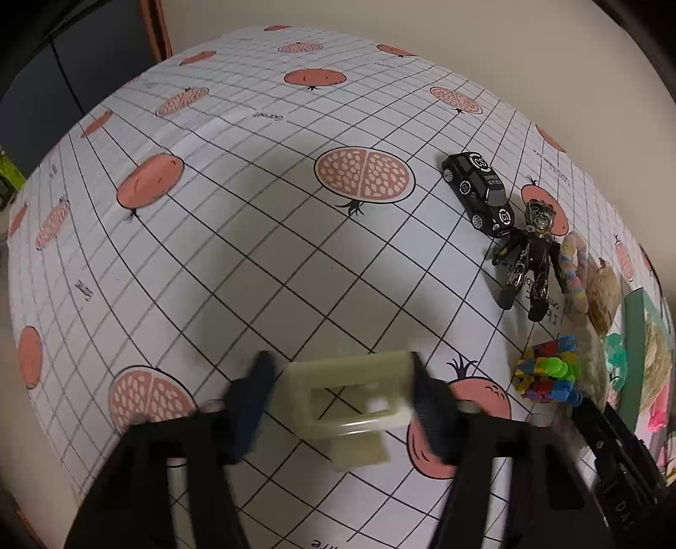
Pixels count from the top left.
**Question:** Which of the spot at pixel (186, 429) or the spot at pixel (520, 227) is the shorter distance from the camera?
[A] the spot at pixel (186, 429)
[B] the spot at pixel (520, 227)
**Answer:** [A]

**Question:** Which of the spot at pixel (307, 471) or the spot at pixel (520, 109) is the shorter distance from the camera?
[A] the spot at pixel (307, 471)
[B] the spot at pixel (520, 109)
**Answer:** [A]

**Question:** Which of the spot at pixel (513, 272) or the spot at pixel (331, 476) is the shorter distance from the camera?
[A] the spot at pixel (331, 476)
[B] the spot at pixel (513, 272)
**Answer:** [A]

